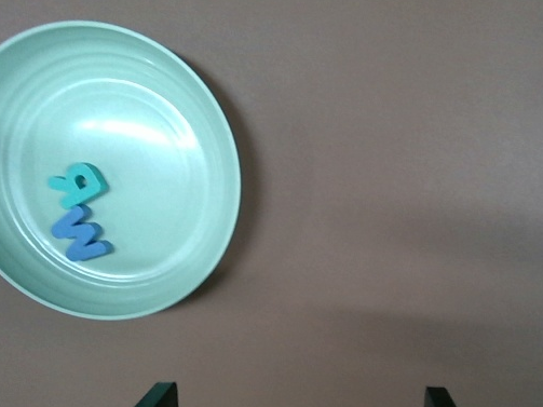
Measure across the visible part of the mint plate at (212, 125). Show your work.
True size ≈ 19.8 cm
Edges: (110, 25), (110, 320)
Size in the image = 320 - 25 = 295 px
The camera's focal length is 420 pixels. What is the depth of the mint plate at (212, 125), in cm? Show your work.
Distance from the camera = focal length × true size / size in the image = 420 × 19.8 / 295 = 28.2 cm
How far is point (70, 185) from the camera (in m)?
0.298
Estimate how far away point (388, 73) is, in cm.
29.2
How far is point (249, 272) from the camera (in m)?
0.320
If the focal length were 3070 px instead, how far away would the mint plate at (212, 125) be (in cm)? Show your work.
Distance from the camera = focal length × true size / size in the image = 3070 × 19.8 / 295 = 206.1 cm
